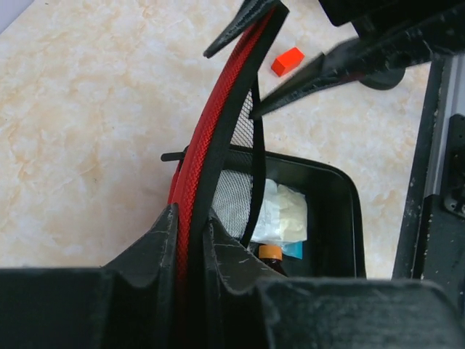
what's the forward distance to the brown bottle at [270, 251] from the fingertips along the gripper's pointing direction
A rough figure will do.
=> 10cm.
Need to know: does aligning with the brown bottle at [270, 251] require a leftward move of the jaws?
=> No.
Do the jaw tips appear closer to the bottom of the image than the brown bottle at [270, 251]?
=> No.
